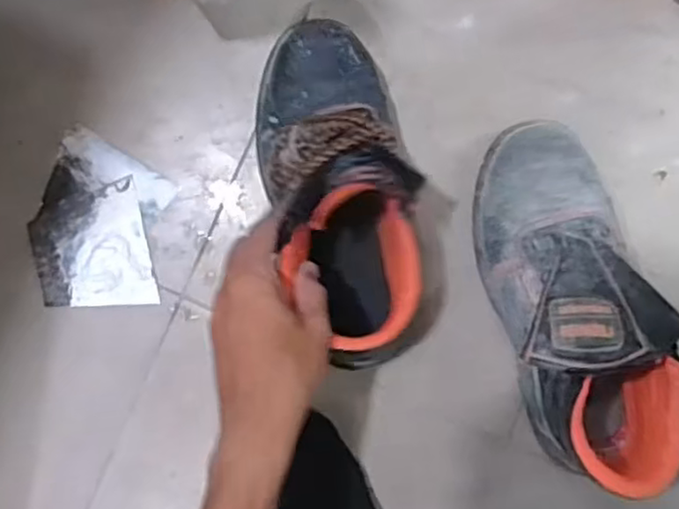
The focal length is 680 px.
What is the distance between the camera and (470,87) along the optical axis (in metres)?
0.579

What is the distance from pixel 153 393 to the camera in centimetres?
59.4

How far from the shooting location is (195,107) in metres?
0.582

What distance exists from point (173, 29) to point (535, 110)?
31.9 cm

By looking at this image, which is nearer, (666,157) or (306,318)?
(306,318)

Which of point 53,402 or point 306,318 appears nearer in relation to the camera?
point 306,318

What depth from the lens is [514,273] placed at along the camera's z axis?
52.5 cm

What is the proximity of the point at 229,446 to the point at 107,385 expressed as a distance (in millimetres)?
242

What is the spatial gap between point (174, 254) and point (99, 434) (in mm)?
167

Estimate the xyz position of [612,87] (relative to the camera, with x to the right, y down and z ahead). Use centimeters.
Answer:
(23.2, -14.4, 57.3)

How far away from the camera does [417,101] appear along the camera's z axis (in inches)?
22.80

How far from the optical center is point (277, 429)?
396 millimetres

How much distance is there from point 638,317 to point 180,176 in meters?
0.375

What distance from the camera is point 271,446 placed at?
0.392 m

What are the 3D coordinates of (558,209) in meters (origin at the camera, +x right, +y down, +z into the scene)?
(0.165, -0.036, 0.513)

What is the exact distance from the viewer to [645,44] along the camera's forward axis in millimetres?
568

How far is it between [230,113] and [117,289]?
178 mm

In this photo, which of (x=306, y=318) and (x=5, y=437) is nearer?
(x=306, y=318)

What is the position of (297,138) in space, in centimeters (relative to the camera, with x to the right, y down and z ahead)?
(-3.3, -9.1, 52.0)

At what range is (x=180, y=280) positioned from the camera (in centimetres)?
58.4

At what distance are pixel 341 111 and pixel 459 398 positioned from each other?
0.264 meters
